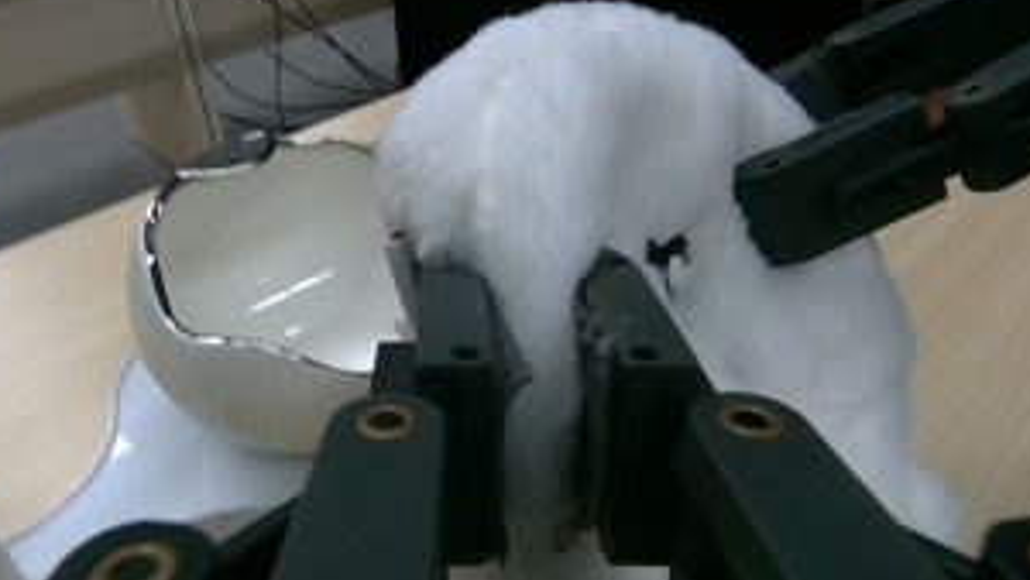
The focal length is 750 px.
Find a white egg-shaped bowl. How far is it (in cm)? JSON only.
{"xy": [242, 214], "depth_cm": 30.2}
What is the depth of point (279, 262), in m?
0.314
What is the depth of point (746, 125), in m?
0.157
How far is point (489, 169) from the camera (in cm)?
10.0
